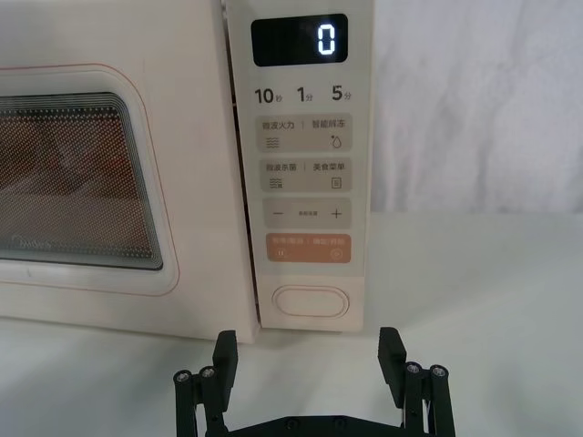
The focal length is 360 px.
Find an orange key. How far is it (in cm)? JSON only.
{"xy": [307, 248], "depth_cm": 24.7}
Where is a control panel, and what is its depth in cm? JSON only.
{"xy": [301, 174], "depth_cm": 22.6}
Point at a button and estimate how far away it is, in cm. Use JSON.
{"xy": [310, 301], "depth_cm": 26.7}
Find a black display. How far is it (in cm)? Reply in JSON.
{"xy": [300, 41], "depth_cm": 19.4}
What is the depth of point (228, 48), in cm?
20.5
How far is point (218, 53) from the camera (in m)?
0.202
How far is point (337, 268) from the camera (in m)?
0.251
